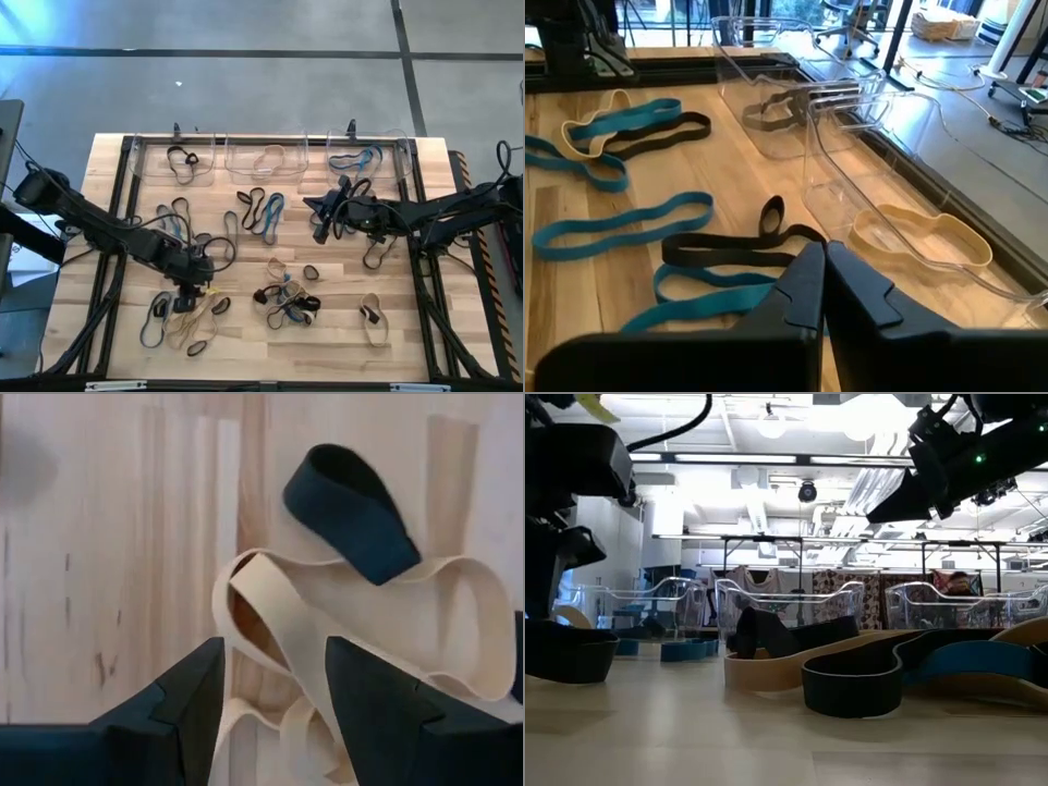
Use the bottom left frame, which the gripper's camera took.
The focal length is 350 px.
(1) The surface at x=195, y=551 from the surface at x=333, y=677, distance?
Solution: Somewhere around 75 millimetres.
(2) Is it the case that the surface at x=416, y=766 lies farther from the camera than the surface at x=166, y=495?
Solution: no
(3) Which of these two is further from the camera: the surface at x=333, y=677, the surface at x=134, y=424?
Solution: The surface at x=134, y=424 is the more distant one.
